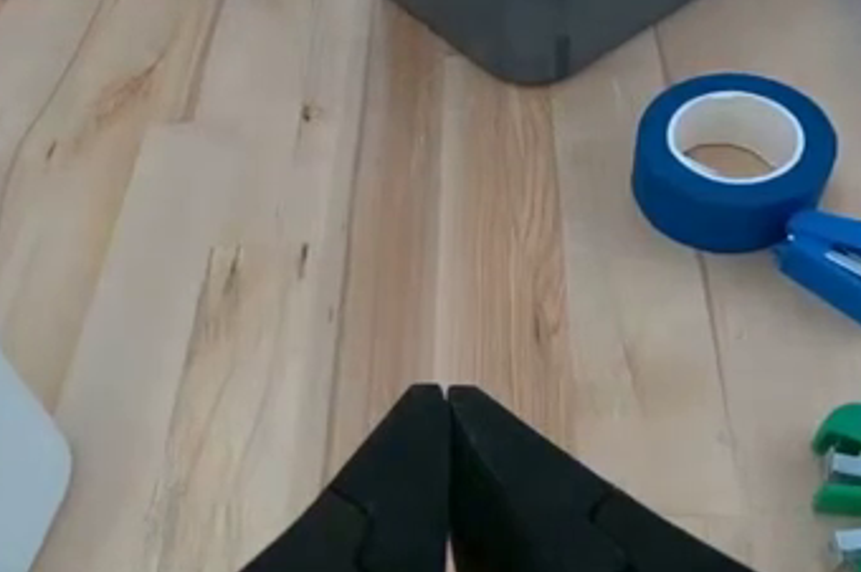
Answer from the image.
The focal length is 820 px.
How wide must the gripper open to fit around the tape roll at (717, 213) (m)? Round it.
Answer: around 0.06 metres
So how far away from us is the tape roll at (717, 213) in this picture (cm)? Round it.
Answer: around 26 centimetres
